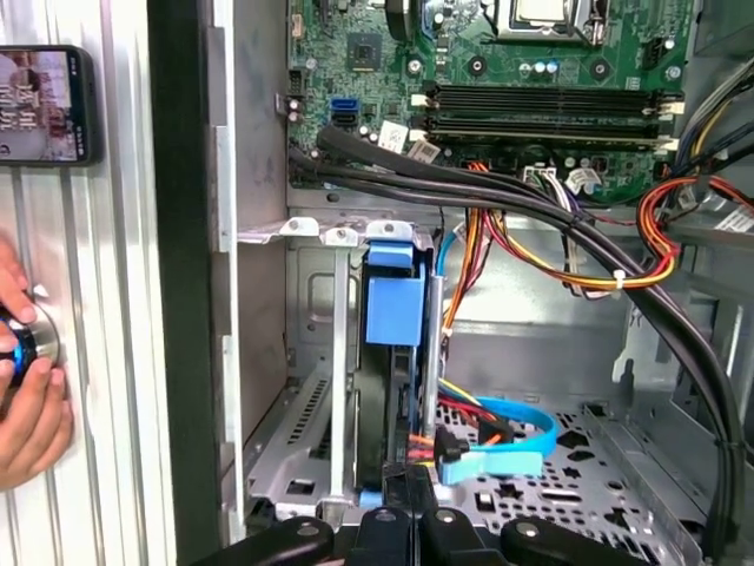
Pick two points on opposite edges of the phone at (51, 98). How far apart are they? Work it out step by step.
Actual size ≈ 8.0 cm
Edge pixels: (51, 45), (51, 165)
Apparent size = 165 - 45 = 120 px
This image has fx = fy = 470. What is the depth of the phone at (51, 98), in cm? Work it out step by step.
Depth = focal length * actual size / apparent size = 470 * 8.0 / 120 = 31.3 cm
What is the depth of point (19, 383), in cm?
34.6
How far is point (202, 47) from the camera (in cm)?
15.2
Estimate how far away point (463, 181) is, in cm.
23.8
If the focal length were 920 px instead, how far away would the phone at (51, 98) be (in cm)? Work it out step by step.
Depth = focal length * actual size / apparent size = 920 * 8.0 / 120 = 61.3 cm
